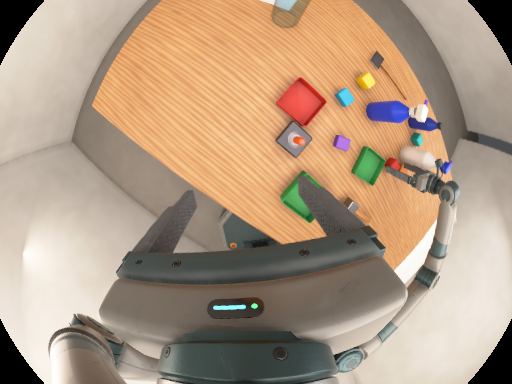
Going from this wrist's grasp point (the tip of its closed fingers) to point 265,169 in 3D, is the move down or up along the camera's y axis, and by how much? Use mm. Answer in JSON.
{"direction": "up", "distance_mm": 76}

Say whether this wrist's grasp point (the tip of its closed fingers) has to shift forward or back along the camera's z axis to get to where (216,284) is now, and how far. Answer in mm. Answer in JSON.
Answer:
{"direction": "back", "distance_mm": 147}

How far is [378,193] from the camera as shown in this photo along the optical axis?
2.077 feet

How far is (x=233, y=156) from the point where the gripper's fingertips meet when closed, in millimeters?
368

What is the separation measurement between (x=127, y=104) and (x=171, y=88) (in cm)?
19.3

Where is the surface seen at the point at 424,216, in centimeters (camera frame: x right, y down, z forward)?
(108.6, 15.8, 72.1)

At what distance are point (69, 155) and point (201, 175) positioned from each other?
1722 mm

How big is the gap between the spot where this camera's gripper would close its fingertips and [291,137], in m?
0.362

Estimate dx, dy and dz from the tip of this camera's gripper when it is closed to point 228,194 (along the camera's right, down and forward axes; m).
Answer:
(-0.084, 0.009, 0.392)

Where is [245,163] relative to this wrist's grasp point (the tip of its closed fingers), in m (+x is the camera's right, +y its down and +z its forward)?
(-0.022, -0.094, 0.355)

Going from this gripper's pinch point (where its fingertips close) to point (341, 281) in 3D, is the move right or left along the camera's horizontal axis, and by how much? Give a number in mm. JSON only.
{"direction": "right", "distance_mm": 43}

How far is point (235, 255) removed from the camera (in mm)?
74

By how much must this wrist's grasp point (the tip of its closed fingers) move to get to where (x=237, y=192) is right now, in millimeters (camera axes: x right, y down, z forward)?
(-52, 2, 391)

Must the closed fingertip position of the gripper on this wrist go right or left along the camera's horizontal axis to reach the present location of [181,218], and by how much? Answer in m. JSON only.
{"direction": "left", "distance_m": 0.062}

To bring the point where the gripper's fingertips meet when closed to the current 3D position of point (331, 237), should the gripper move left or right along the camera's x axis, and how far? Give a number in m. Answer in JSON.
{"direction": "right", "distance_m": 0.049}

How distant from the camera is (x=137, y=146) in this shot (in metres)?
1.174

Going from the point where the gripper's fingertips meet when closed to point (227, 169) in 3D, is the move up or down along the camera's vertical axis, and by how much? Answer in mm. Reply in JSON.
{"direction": "up", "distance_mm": 75}

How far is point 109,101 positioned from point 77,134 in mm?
1473

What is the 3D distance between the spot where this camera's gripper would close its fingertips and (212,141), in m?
0.383

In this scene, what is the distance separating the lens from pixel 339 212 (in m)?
0.115
